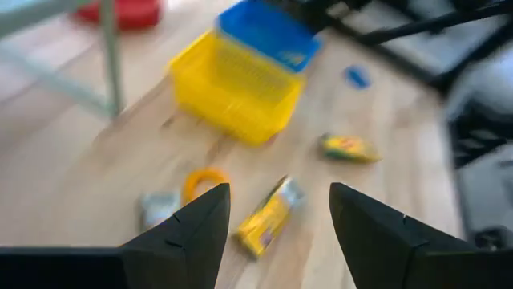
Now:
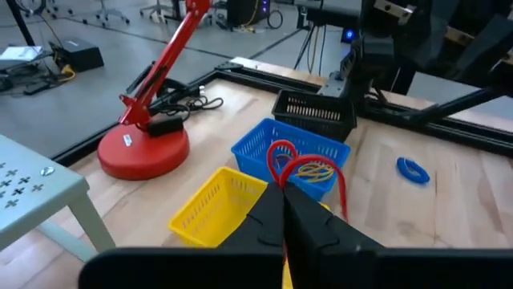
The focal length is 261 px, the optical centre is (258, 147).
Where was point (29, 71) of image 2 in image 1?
out of view
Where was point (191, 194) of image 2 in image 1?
[171, 55]
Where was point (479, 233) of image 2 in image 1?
[392, 125]
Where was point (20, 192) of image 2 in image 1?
out of view
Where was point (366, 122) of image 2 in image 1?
[328, 31]
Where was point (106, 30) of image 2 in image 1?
out of view
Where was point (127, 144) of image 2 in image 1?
out of view
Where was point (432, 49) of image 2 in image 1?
moved
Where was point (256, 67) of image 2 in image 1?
out of view
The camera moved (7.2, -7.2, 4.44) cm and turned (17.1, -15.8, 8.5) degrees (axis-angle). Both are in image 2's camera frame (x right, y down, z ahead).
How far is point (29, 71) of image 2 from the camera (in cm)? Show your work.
Same point in image 1: out of view, so can't triangulate
Depth: about 261.5 cm
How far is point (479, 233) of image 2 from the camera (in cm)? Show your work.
Same point in image 1: (392, 125)
Lens distortion: small
Without the rotation = (392, 125) rotated by (-17.1, 15.8, -8.5) degrees = (503, 177)
Parallax in y = 177 - 233 = -56 px
Pixels from centre = 177 - 147 = 30 px
Depth = (focal length * move down - pixels from centre * move ahead) / parallax = (261 * (-7.2) - 30 * 4.44) / (-56) = (-1879.2 - 133.2) / (-56) = -2012.4 / (-56) = 35.9 cm
